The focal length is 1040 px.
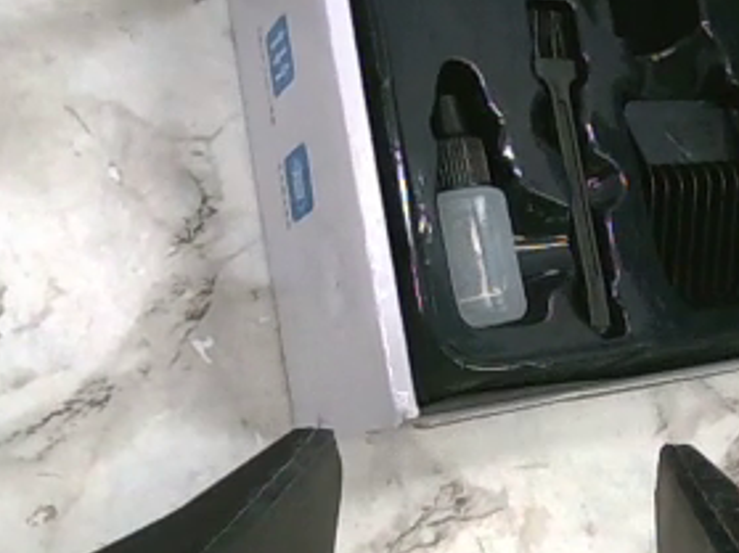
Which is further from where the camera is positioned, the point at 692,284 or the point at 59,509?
the point at 692,284

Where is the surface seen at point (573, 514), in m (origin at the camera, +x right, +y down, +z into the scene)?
(0.059, 0.069, 0.291)

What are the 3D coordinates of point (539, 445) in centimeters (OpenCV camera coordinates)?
(4.8, 4.8, 29.1)

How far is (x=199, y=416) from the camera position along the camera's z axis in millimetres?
256

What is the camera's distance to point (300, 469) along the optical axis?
5.07 inches

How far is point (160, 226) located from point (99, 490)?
0.06 m

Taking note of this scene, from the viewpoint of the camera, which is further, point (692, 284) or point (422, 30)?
point (692, 284)

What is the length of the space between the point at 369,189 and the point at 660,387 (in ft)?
0.47

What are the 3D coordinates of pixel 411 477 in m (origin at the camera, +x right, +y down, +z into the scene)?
(0.012, 0.053, 0.274)

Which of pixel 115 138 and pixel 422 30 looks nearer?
pixel 422 30

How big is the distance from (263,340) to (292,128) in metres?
0.06

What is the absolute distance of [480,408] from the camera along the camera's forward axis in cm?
22.6

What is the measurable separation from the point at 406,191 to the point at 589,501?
0.401 feet

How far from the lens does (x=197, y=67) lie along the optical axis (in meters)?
0.27

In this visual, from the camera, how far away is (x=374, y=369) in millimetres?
215

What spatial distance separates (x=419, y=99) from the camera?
0.23 m

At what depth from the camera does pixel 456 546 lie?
27.5cm

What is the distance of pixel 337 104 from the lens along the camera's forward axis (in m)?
0.22

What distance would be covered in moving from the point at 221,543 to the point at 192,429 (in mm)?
154

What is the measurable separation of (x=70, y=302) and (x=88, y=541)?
5.4 cm

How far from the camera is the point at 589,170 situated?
9.94 inches
